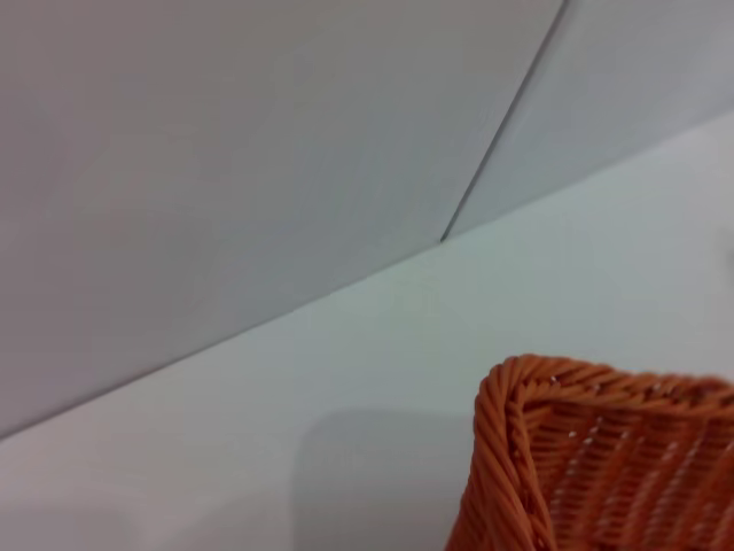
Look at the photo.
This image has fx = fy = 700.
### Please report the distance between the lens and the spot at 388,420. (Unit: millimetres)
Roughly 322 millimetres.

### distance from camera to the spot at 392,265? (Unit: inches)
Roughly 15.2 inches.

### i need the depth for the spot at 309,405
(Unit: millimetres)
Roughly 316 millimetres.

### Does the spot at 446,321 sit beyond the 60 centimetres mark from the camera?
No.

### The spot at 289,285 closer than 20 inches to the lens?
Yes.

